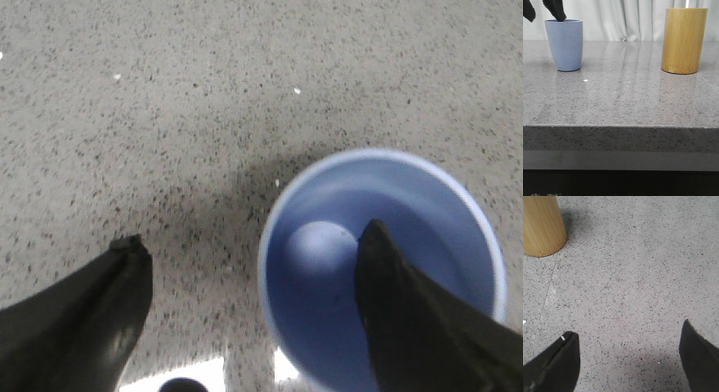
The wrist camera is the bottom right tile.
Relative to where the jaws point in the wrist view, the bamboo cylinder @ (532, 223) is 5.9 cm up.
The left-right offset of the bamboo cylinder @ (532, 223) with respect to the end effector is 12.5 cm to the left.
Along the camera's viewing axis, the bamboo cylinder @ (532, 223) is 26.6 cm out.
